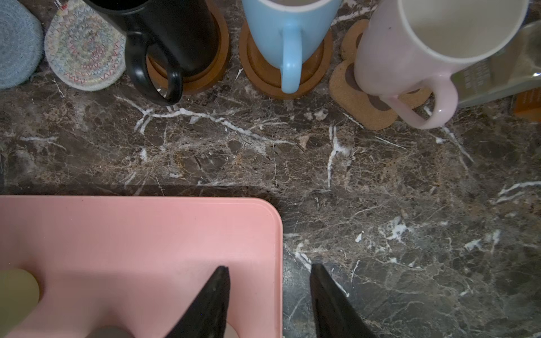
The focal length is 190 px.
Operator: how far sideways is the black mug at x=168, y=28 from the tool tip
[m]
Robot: 0.079 meters left
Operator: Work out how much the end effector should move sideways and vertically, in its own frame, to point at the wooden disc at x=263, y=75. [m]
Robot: 0.004 meters left / 0.078 meters up
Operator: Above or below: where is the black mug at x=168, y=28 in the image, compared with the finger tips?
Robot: above
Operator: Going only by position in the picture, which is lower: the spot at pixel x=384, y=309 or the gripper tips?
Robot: the spot at pixel x=384, y=309
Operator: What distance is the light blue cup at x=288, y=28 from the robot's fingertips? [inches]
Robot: 5.7 inches
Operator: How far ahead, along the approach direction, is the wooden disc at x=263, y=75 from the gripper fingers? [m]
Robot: 0.182 meters
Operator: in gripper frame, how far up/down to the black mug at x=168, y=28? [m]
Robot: 0.112 meters up
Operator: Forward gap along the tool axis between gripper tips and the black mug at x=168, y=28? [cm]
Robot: 12.2 centimeters
